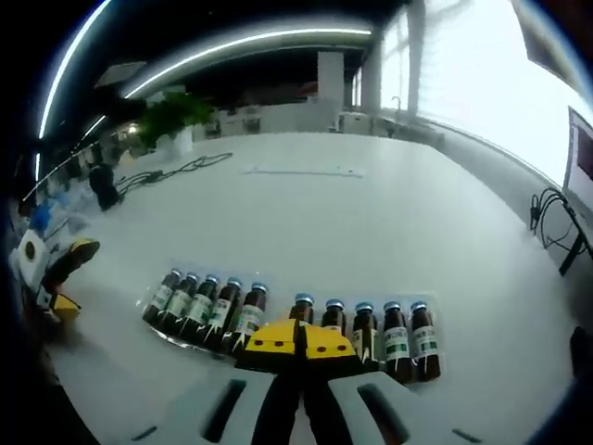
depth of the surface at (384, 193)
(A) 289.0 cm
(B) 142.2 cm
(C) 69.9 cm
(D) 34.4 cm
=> (D)
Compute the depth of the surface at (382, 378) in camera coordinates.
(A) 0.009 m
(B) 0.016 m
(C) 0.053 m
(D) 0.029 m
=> (C)
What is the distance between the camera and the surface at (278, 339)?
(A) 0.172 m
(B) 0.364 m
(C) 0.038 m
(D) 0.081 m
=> (D)
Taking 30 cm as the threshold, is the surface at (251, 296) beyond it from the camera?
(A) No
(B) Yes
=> (A)
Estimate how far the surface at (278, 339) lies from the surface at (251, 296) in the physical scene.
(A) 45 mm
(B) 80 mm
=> (B)
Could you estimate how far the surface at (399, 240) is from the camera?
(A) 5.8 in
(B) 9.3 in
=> (B)
